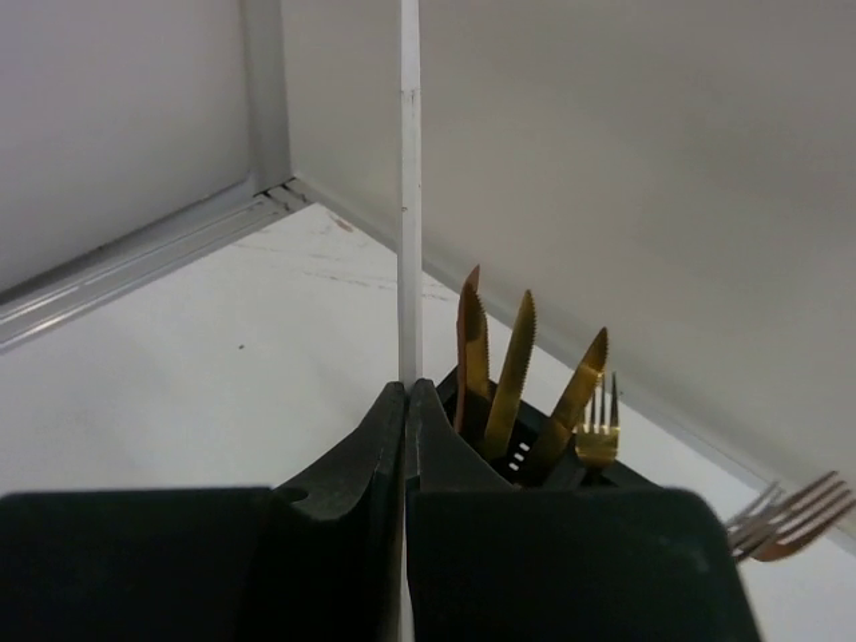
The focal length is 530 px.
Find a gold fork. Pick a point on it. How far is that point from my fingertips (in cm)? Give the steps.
Where the fingertips would meet: at (412, 393), depth ≈ 14.9 cm
Gold fork: at (595, 444), depth ≈ 30.1 cm
Forward = object depth - fingertip depth = 30.1 - 14.9 = 15.2 cm
Right of the fingertips ≈ 9.9 cm
Down from the fingertips ≈ 4.9 cm
Total distance = sqrt(forward^2 + right^2 + down^2) = sqrt(15.2^2 + 9.9^2 + 4.9^2) = 18.8 cm
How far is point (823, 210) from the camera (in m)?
0.36
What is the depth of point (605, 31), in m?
0.39
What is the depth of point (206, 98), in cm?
64.6
